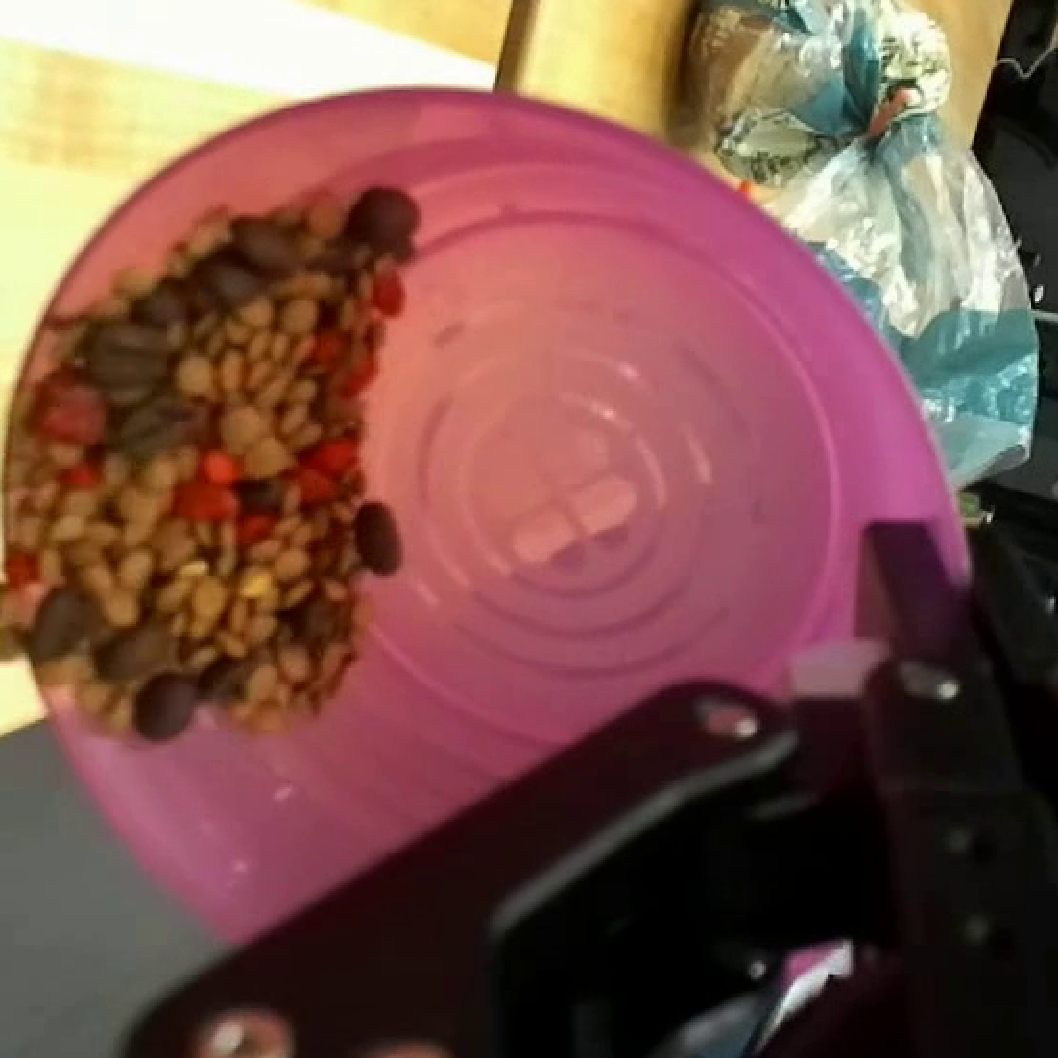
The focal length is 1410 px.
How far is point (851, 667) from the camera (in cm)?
14.2
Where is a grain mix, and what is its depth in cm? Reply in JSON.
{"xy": [198, 532], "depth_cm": 17.5}
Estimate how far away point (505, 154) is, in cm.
17.8
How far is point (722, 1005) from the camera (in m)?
0.12
